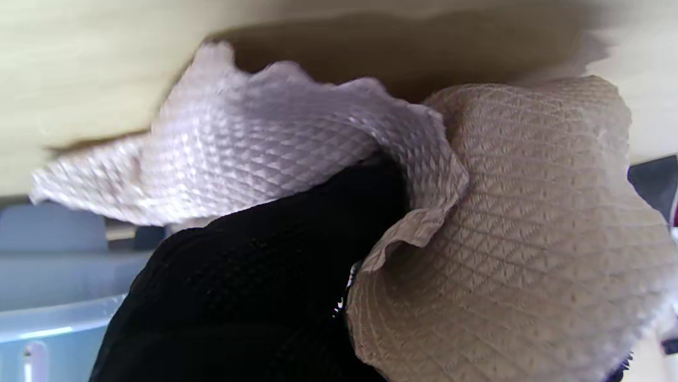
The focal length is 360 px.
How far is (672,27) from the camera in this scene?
0.331ft

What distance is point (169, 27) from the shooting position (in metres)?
0.072

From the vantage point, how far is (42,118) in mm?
99

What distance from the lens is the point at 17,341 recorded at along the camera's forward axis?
16.4 centimetres

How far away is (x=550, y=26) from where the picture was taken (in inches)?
3.66

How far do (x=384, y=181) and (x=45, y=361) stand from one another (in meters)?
0.189

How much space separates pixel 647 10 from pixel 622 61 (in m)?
0.036

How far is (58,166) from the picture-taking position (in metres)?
0.123

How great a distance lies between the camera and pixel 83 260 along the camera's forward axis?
18.5cm

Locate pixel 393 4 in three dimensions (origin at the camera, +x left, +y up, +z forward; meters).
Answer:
(-0.012, 0.040, 0.076)

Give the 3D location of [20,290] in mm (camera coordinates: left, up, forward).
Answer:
(151, -47, 168)

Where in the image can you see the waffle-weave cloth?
(506, 233)

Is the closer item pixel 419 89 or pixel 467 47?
pixel 467 47

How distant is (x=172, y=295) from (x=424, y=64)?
3.50 inches

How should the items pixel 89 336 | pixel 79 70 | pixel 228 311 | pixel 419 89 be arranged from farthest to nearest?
pixel 89 336 > pixel 419 89 > pixel 79 70 > pixel 228 311

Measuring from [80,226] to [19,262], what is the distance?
3.0 cm

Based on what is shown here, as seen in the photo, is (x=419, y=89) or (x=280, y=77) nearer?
(x=280, y=77)

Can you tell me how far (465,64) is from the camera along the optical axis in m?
0.109
